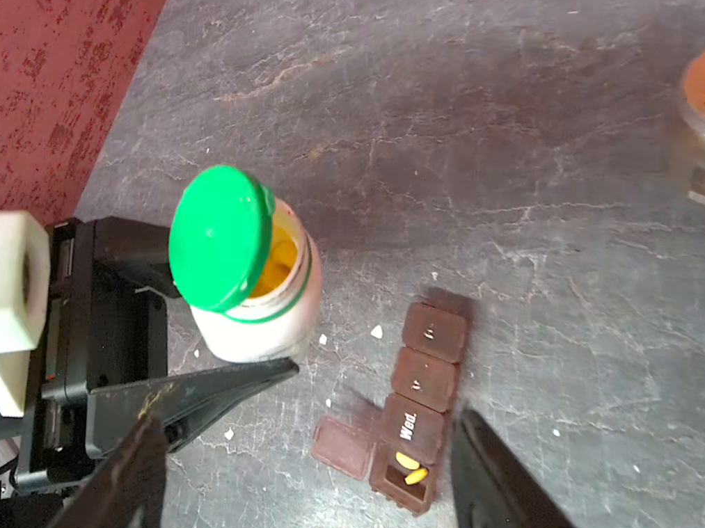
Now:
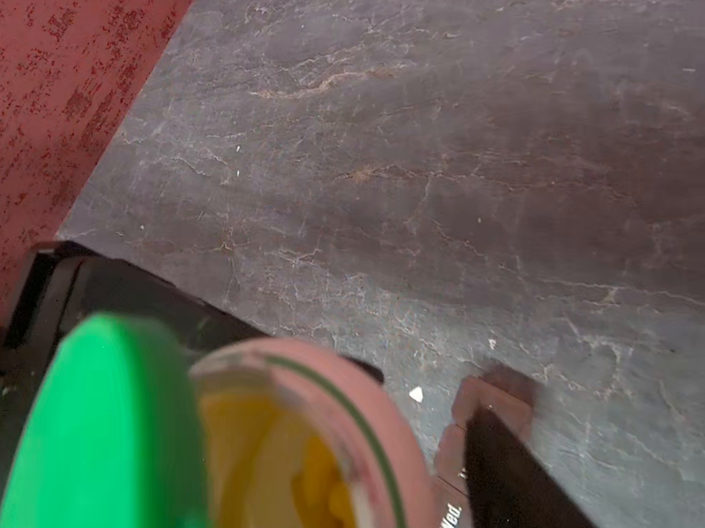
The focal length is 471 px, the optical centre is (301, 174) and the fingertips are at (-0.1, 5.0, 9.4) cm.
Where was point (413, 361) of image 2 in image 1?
[372, 304]
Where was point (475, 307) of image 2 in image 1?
[419, 248]
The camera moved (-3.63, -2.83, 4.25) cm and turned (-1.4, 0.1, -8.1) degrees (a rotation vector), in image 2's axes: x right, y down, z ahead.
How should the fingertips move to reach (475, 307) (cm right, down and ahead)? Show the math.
In image 1: (419, 248)
Lens distortion: small
Without the rotation = (419, 248) rotated by (1.4, -0.1, 8.1) degrees = (407, 252)
Shift in x = 407 − 475 = -68 px
Pixels from centre = 407 − 301 = 106 px
Depth = (focal length × move right − pixels from centre × move ahead) ÷ shift = (471 × (-3.63) − 106 × 4.25) ÷ (-68) = (-1709.73 − 450.5) ÷ (-68) = -2160.23 ÷ (-68) = 31.8 cm
Right of the camera ≈ 11.8 cm
Down from the camera ≈ 8.4 cm
From the fingertips = (right, down, depth) − fingertips = (11.8, 8.4, 31.8) − (-0.1, 5.0, 9.4) = (11.9, 3.4, 22.4) cm
Between the fingers? no
